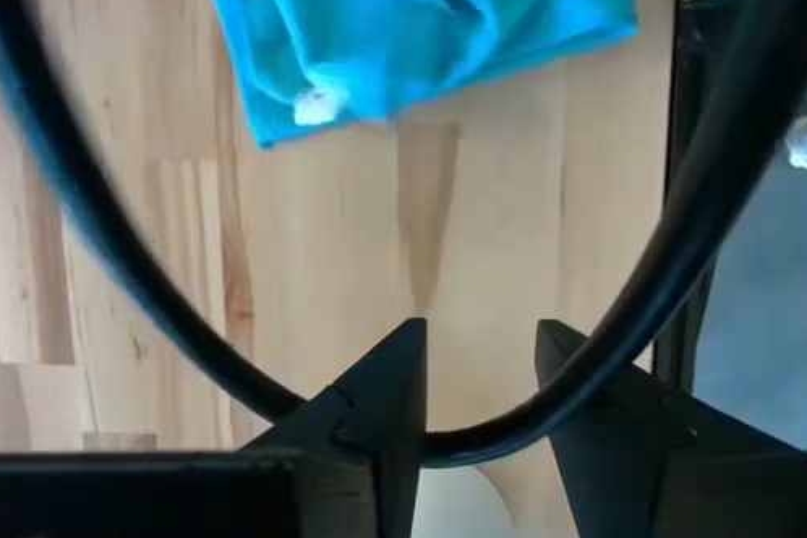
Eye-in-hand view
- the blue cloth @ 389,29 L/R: left
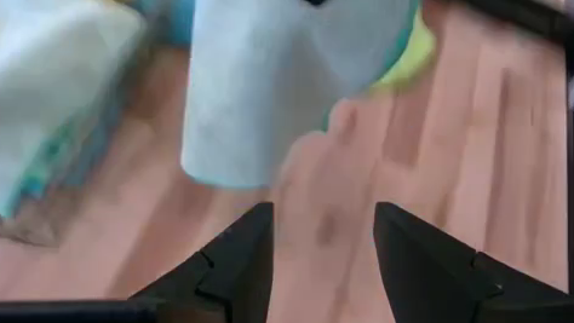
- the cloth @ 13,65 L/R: left
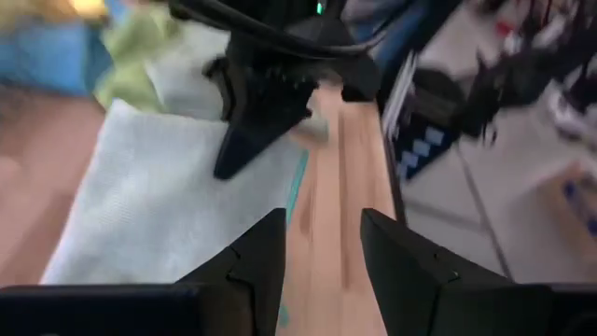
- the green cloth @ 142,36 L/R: left
